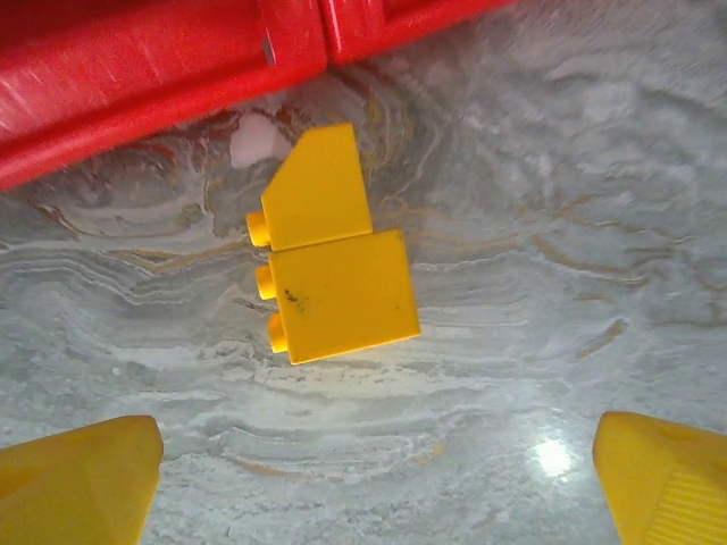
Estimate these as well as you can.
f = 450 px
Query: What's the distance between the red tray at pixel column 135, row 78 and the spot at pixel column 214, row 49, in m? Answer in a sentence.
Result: I'd say 0.021 m.
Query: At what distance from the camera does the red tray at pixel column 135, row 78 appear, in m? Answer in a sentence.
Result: Its depth is about 0.110 m.
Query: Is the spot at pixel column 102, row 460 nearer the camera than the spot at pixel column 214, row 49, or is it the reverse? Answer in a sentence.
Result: The spot at pixel column 102, row 460 sits closer.
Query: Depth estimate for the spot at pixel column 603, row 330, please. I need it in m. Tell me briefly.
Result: Roughly 0.174 m from the viewpoint.
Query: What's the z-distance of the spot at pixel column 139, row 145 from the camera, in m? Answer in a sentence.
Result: That's 0.145 m.
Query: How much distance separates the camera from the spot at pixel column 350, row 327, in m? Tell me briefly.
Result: About 0.127 m from the camera.
